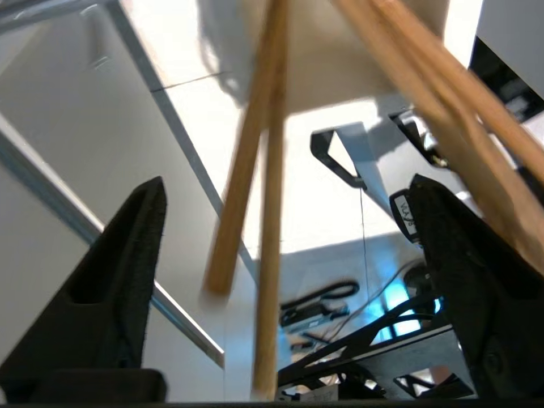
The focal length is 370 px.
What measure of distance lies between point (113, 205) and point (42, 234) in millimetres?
143

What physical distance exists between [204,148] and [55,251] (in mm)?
613

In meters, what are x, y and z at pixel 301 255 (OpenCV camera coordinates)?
(0.107, 0.187, 1.346)

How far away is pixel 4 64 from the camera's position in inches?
13.74

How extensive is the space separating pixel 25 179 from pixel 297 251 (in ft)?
3.472

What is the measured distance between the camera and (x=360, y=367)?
338mm

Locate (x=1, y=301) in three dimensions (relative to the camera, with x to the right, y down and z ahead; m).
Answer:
(-0.222, 0.080, 0.291)

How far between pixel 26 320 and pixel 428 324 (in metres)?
0.348

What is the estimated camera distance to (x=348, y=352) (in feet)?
1.143

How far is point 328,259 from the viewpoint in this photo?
1.361m

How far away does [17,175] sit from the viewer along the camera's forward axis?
0.333m

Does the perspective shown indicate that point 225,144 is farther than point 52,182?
Yes

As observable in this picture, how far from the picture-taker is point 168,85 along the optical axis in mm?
814

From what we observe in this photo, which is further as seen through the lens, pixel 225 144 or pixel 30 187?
pixel 225 144

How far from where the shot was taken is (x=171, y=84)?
31.95 inches

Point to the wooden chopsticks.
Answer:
(272, 187)

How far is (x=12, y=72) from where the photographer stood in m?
0.358
